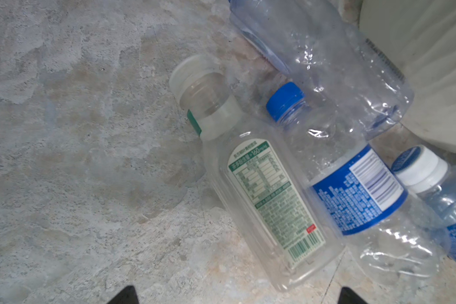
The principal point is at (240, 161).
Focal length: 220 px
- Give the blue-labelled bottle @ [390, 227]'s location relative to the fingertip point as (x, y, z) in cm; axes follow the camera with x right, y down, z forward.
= (10.0, -1.6, 5.0)
